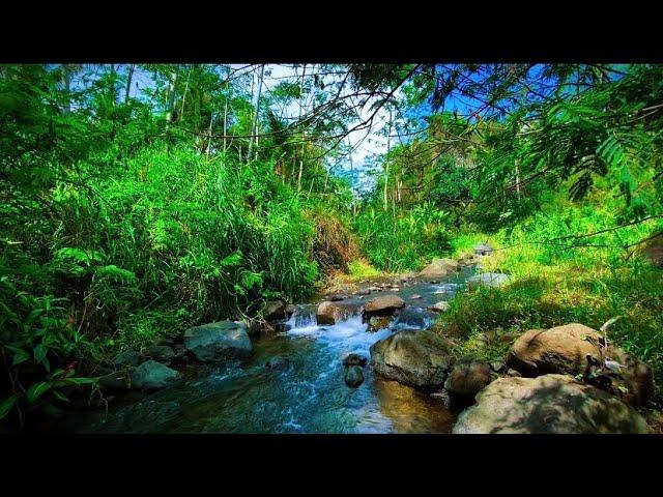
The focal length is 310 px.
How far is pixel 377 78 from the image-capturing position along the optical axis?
1.78 m

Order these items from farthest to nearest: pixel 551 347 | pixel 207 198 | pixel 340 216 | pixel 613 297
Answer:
pixel 340 216, pixel 207 198, pixel 613 297, pixel 551 347

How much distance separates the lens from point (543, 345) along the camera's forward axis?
2.58 m

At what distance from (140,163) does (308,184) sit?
309 inches

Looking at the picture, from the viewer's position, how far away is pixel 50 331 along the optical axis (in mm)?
2621

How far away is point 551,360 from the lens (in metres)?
2.49

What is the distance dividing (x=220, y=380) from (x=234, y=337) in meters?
0.74

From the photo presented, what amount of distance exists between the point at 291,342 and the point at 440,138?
3.81 m

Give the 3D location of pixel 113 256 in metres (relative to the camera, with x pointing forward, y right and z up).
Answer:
(4.07, -2.88, -0.10)

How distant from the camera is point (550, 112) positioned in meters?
1.17

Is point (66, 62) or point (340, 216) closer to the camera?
point (66, 62)

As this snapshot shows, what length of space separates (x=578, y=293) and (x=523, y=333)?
1206 mm

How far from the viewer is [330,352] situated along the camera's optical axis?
14.8 feet

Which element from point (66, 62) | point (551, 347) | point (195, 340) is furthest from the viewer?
point (195, 340)

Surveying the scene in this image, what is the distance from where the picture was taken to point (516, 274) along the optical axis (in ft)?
16.2

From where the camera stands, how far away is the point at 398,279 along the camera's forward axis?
9.05 metres

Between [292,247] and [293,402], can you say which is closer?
[293,402]

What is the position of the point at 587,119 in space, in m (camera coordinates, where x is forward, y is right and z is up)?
(1.10, 0.92, 0.46)

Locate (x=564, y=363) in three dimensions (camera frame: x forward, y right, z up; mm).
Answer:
(2426, 1834, -911)

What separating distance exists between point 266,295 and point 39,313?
377 centimetres

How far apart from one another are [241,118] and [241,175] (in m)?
12.8

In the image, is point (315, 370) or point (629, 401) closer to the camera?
point (629, 401)

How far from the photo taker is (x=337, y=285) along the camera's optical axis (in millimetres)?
8320
